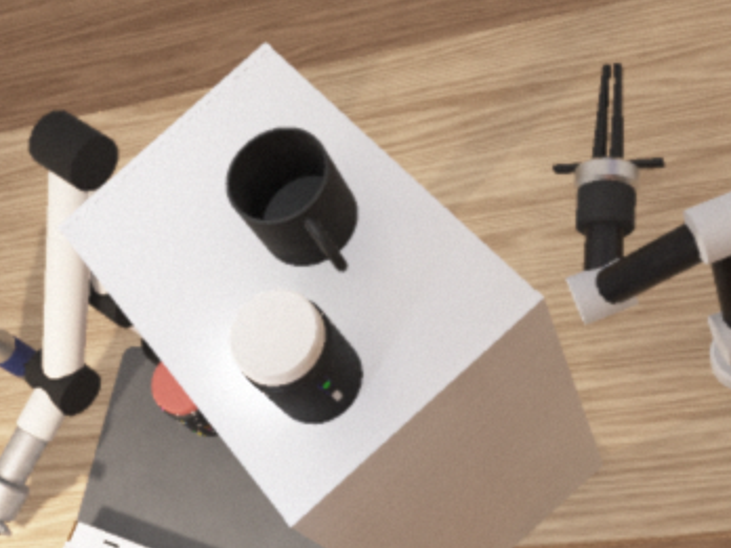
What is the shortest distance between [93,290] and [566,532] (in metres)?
0.592

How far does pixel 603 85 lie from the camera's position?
1270 millimetres

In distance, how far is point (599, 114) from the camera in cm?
125.6

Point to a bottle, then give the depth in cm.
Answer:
(3,349), 140.7 cm

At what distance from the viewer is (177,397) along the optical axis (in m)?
1.289

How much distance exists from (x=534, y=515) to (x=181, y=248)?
51.1cm

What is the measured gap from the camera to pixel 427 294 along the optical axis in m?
0.833

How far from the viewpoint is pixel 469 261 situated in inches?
32.85

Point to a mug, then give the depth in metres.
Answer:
[284, 187], 0.902 metres

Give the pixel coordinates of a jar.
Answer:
(295,355)

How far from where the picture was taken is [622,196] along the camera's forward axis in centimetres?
119.9

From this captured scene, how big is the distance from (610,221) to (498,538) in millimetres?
354

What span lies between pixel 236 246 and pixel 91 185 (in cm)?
28.8

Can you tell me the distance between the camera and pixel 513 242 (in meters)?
1.366

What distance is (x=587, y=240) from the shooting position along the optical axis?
3.962 ft

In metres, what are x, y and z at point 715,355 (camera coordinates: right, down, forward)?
(0.374, 0.088, 1.208)

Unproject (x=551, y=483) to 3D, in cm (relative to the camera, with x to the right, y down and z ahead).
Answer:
(19.0, 21.5, 114.5)
